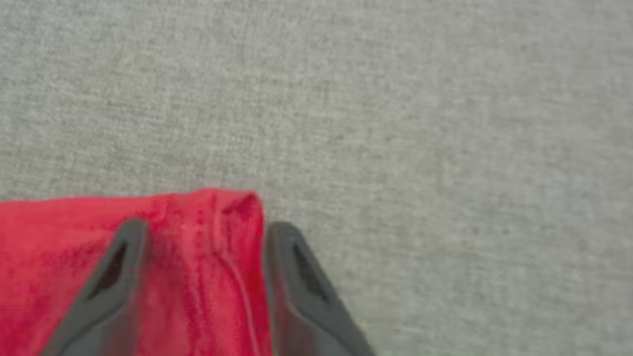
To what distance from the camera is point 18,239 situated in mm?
88

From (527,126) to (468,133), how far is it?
0.052 ft

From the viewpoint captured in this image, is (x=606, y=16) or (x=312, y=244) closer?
(x=312, y=244)

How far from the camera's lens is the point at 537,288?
110mm

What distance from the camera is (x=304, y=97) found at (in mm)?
116

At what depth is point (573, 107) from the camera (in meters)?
0.13

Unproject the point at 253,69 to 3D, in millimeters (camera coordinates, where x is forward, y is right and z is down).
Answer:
(117, -16, -27)

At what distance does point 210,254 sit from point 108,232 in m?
0.02

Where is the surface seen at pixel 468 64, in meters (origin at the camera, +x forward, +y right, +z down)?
(0.132, 0.037, -0.029)

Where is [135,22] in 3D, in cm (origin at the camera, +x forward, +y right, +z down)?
(11.6, -4.6, -4.0)

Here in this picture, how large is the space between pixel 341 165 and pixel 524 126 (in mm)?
48

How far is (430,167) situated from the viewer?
0.12 meters

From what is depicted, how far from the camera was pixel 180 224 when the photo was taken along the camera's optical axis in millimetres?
98

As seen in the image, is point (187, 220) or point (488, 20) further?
point (488, 20)

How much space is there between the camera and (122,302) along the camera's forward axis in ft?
0.24

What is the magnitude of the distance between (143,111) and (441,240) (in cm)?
7.2

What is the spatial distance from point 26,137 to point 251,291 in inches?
2.41

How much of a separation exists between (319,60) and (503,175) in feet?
0.17

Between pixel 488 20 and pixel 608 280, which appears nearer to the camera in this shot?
pixel 608 280

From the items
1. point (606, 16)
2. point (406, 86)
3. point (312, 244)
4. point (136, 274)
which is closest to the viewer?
point (136, 274)

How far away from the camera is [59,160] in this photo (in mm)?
95

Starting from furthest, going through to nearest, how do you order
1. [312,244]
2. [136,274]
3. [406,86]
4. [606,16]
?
[606,16], [406,86], [312,244], [136,274]

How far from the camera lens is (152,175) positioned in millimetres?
99
